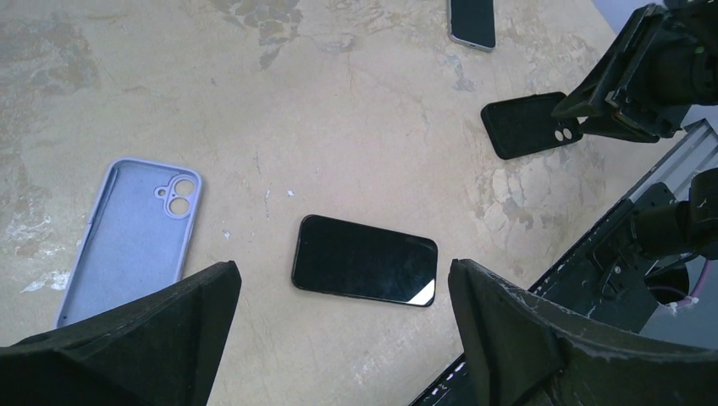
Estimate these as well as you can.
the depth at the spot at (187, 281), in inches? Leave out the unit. 4.5
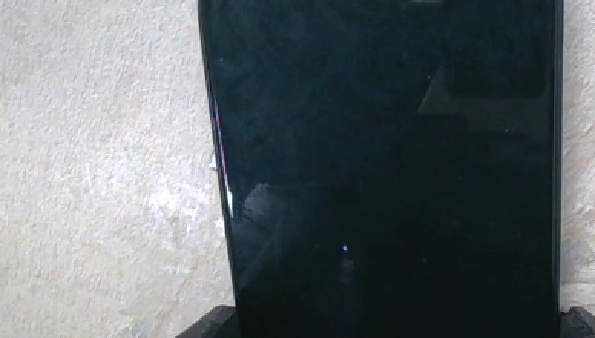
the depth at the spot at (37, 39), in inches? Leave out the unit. 6.7
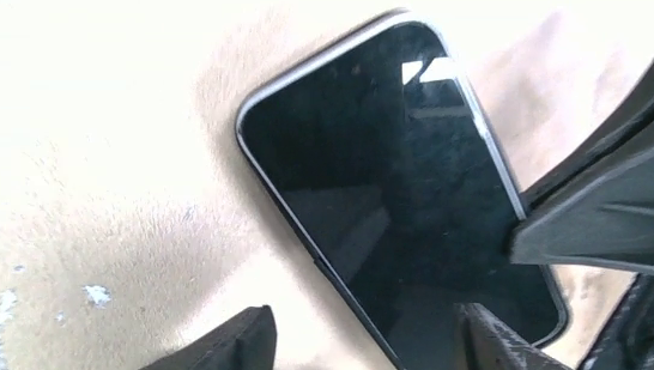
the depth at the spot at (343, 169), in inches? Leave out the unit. 6.9
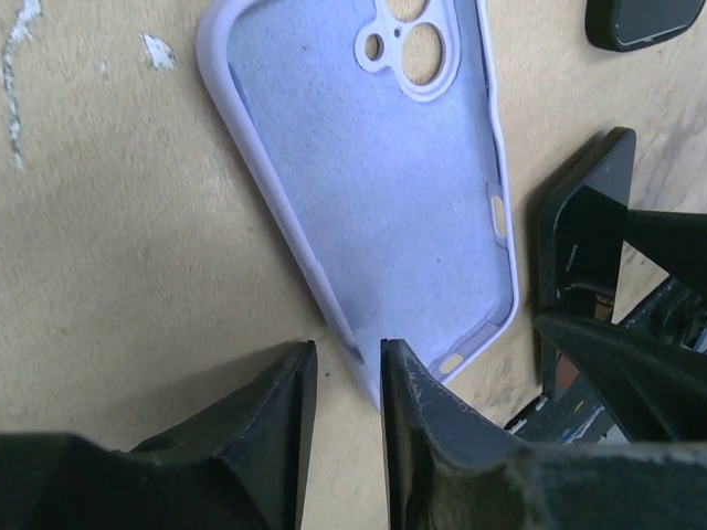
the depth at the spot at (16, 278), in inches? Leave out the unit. 3.9
